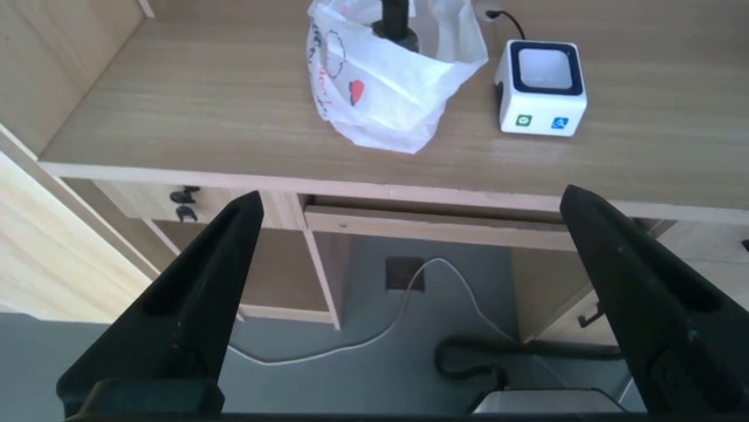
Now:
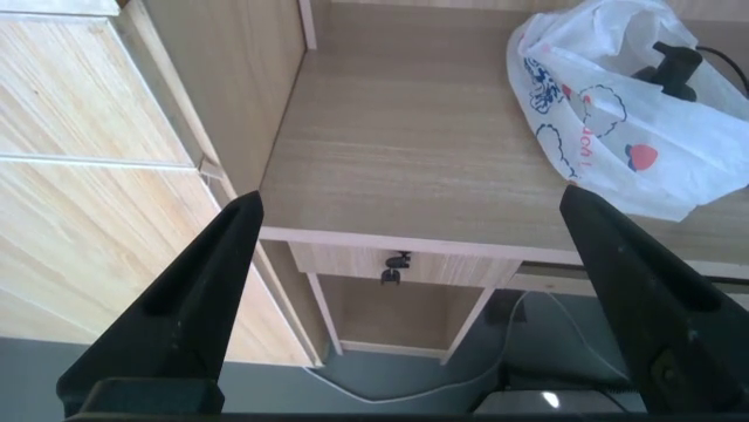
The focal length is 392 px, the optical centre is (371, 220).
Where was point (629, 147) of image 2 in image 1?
[351, 83]
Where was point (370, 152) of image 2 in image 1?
[168, 102]
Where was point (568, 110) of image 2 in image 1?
[317, 56]
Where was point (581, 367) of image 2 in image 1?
[469, 330]
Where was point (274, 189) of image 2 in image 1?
[70, 133]
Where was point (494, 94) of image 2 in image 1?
[301, 53]
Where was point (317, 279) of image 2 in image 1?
[157, 227]
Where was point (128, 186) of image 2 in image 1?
out of view
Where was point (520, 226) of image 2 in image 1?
[275, 160]
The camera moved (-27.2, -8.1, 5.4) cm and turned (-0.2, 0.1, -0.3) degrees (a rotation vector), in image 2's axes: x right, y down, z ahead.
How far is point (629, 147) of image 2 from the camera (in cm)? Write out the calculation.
Same point in image 1: (351, 83)
Lens distortion: small
Corrected for the turn = (351, 83) rotated by (0.2, -0.1, 0.3) degrees = (351, 81)
Disparity in x = 351 - 629 = -278 px
Pixels from centre = 351 - 371 = -20 px
Depth = (focal length * move right - pixels from centre * move ahead) / disparity = (392 * (-27.2) - (-20) * 5.4) / (-278) = (-10662.4 - (-108)) / (-278) = -10554.4 / (-278) = 38.0 cm
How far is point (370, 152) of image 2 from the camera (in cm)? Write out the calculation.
Same point in image 1: (168, 102)
Lens distortion: small
Corrected for the turn = (168, 102) rotated by (0.2, -0.1, 0.3) degrees = (168, 99)
Disparity in x = 168 - 370 = -202 px
Pixels from centre = 168 - 371 = -203 px
Depth = (focal length * move right - pixels from centre * move ahead) / disparity = (392 * (-27.2) - (-203) * 5.4) / (-202) = (-10662.4 - (-1096.2)) / (-202) = -9566.2 / (-202) = 47.4 cm
